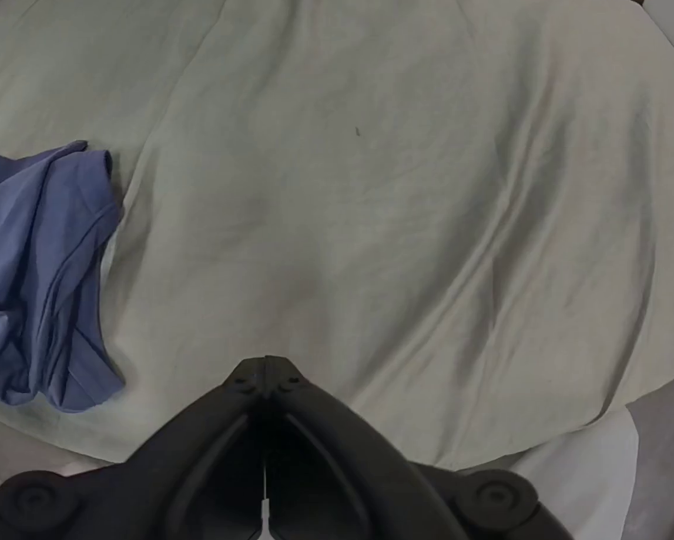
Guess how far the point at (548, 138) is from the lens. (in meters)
Roughly 0.184 meters from the viewpoint.
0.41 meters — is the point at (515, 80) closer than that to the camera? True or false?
True
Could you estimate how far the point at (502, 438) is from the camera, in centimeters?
Close to 14.7 centimeters.
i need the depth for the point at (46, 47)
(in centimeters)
Somewhere near 23.5 centimeters.
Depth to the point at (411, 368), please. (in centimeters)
Somewhere near 15.5 centimeters.
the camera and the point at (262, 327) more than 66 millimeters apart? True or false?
True
